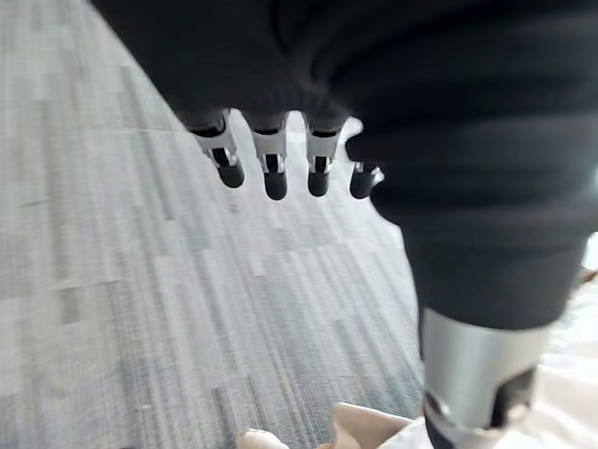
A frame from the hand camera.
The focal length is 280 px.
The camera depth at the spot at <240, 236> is 75.3 centimeters.
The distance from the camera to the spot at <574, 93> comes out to 4.1 centimeters.
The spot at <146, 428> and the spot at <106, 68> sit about 90.9 centimeters from each other.
